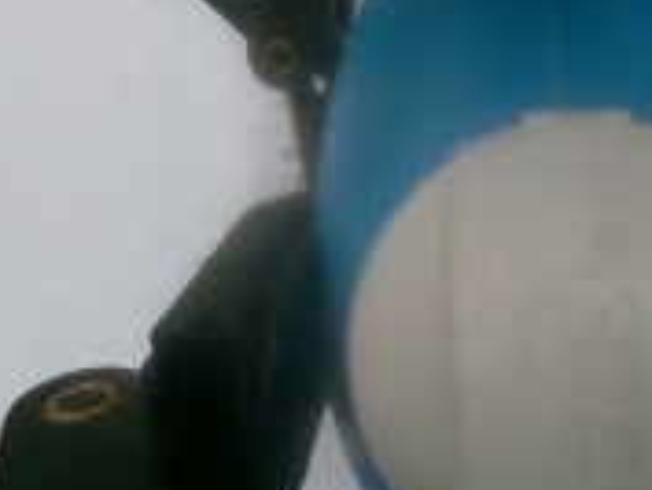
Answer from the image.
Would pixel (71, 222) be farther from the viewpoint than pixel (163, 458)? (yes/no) yes
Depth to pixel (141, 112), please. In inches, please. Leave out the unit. 15.3
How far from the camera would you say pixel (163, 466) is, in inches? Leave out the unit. 2.7
